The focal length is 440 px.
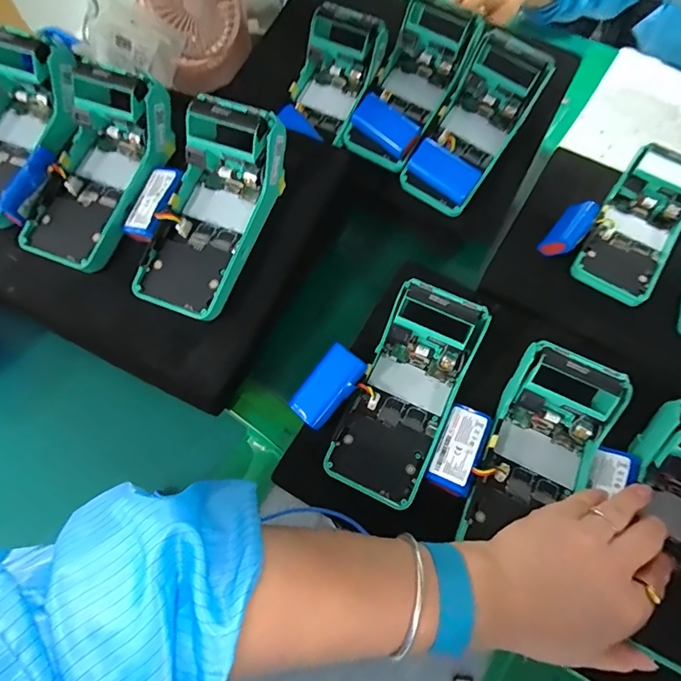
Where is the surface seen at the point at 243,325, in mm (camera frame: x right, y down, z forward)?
(-77, -13, 355)

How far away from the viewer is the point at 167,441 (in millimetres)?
488

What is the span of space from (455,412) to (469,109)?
1.055 feet

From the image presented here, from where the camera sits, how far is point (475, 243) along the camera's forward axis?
0.46m

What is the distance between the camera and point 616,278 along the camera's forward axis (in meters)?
0.42

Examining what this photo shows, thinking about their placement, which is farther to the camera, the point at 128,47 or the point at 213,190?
the point at 128,47

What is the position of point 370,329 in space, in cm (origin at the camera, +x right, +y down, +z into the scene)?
(2.9, -1.1, 41.6)

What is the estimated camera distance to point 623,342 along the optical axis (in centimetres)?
44.1

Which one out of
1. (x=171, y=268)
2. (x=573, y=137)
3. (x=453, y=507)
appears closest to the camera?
(x=453, y=507)

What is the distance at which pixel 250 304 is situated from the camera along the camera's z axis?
0.36m

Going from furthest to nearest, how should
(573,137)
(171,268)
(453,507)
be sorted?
(573,137) > (171,268) > (453,507)

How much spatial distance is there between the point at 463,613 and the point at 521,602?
0.120 feet

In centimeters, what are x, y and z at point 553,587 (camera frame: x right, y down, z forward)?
(12.7, 14.6, 26.3)

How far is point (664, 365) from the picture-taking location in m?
0.43

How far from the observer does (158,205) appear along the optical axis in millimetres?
370

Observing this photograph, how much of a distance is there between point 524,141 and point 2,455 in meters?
0.62

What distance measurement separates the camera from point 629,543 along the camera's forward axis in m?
0.28

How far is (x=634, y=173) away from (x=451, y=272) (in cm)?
22.1

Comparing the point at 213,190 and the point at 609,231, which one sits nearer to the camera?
the point at 213,190

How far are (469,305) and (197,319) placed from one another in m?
0.22

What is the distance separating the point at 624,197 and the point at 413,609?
465 millimetres

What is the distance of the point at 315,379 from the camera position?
36.2 centimetres

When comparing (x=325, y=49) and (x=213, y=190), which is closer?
(x=213, y=190)
